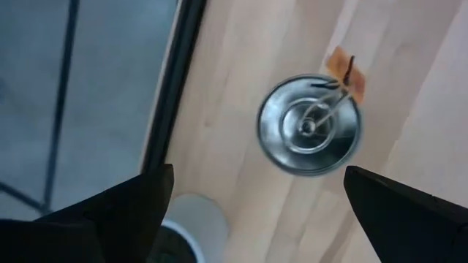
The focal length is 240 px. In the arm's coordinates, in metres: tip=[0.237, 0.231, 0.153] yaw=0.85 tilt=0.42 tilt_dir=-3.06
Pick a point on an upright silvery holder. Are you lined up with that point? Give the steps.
Upright silvery holder: at (308, 125)
Going straight down, the gripper lands at: (279, 153)
Gap right in the image ≈ 0.021 m
Gap up in the image ≈ 0.021 m
Image right, in the arm's axes = (cos(yaw), sin(yaw)) = (cos(0.85), sin(0.85)) = (0.660, 0.751)
Image up, in the arm's axes = (-sin(yaw), cos(yaw)) = (-0.751, 0.660)
Move = gap right · image right + gap up · image up = 0.021 · (0.660, 0.751) + 0.021 · (-0.751, 0.660) = (-0.002, 0.030) m
New position = tip + move = (0.237, 0.231) + (-0.002, 0.030) = (0.235, 0.261) m
Length of the move = √((-0.002)² + 0.030²) = 0.030 m
Lined up (within 0.02 m)? 0.030 ≥ 0.02, so no
